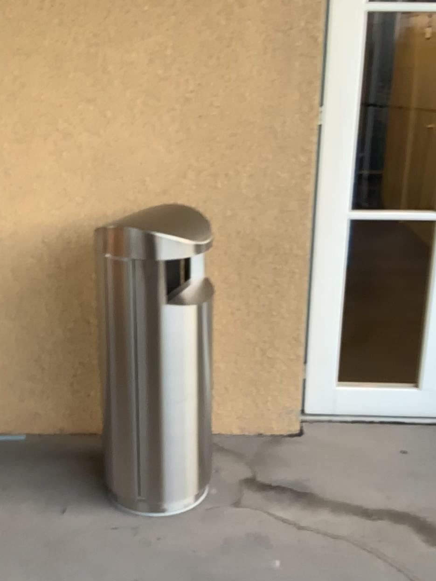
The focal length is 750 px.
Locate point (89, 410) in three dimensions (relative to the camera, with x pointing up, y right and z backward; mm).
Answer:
(-508, -541, -3159)

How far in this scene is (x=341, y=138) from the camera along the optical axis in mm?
2984

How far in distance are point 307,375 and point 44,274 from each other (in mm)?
1209

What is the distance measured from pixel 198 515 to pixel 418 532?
75 centimetres

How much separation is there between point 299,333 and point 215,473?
27.2 inches

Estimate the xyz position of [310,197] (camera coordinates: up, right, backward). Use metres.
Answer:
(0.37, 0.37, -3.01)

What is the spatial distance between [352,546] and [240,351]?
910 millimetres

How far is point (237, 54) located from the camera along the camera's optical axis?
2.72 meters

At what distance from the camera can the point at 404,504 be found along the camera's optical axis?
271cm

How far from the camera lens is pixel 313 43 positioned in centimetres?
280

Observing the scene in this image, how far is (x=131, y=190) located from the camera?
287 cm

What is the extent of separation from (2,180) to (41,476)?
3.78ft

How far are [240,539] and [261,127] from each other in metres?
1.47

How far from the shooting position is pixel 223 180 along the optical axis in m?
2.86

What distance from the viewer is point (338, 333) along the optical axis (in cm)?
402

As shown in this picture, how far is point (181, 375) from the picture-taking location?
8.29 ft

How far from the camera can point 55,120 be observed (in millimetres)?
2786

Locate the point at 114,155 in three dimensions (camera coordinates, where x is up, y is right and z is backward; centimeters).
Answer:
(51, -39, -282)
